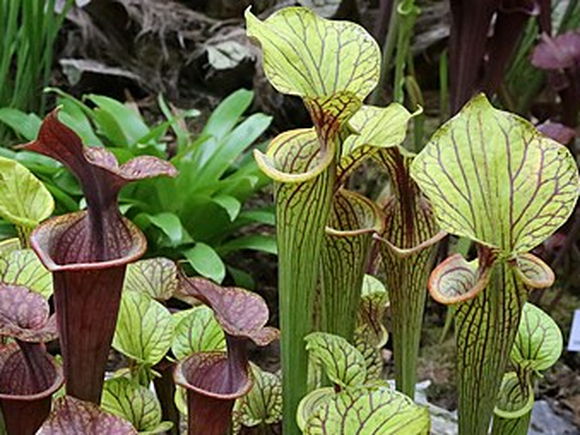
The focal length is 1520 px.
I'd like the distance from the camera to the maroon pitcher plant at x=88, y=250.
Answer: 1.2 meters
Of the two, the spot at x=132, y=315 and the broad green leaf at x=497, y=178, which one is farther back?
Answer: the spot at x=132, y=315
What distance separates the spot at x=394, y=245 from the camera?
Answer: 1.3 meters
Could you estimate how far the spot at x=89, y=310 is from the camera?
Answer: 1.2 meters
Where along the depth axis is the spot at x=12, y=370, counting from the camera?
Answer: 1.3 meters
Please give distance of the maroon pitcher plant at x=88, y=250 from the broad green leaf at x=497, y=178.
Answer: 0.3 meters
